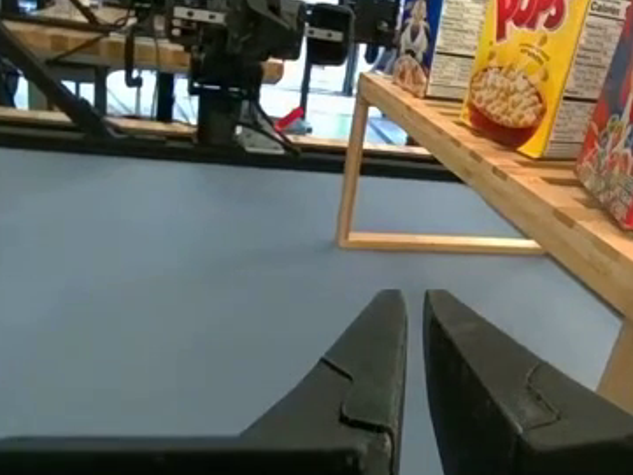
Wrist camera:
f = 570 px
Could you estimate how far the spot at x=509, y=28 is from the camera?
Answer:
29.8 centimeters
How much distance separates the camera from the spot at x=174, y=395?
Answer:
33.7 centimeters
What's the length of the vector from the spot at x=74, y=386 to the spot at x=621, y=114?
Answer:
31.0 centimeters
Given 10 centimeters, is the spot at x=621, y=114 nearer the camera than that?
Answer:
no
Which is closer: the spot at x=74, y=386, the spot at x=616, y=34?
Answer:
the spot at x=616, y=34
